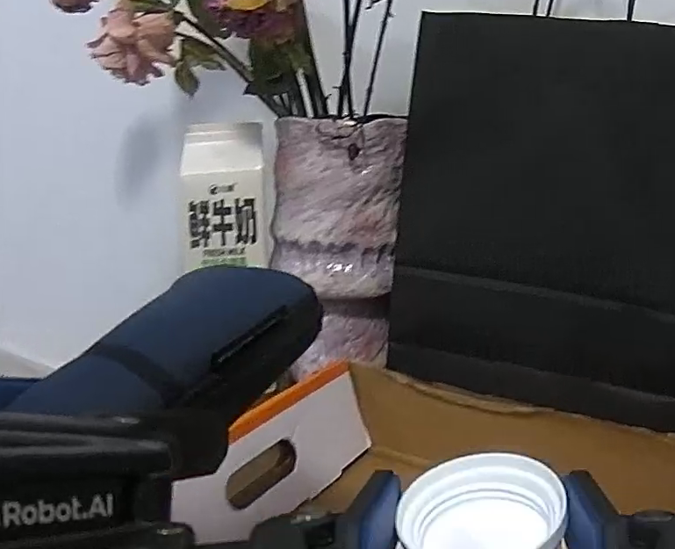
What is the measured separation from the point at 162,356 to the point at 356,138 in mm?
351

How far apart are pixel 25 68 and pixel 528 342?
870 millimetres

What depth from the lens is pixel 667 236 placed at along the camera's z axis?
39.7cm

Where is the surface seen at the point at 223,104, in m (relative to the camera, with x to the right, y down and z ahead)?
(-0.135, -0.192, 0.723)

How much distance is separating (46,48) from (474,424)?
0.84 meters

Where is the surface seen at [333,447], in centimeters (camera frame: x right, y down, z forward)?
(-0.5, 11.9, 44.2)

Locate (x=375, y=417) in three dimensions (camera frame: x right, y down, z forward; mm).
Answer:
(26, 103, 467)

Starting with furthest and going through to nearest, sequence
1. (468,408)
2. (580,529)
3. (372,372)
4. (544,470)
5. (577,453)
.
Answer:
(372,372)
(468,408)
(577,453)
(544,470)
(580,529)

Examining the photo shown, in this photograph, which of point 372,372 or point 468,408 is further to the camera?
point 372,372

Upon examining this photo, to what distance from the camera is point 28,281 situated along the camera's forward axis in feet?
3.30

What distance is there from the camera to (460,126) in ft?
1.54

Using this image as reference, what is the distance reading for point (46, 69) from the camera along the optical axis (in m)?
0.89

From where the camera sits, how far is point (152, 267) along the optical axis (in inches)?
32.84

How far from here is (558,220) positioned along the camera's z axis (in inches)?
17.37

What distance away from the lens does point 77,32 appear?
0.84 metres

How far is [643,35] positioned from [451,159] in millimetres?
168

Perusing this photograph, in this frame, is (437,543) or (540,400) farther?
(540,400)

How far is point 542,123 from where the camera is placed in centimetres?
43.6

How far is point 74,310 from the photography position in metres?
0.95

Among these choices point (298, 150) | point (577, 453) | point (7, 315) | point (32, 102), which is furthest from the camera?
point (7, 315)

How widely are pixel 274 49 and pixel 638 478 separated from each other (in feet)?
1.44

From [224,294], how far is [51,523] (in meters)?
0.12
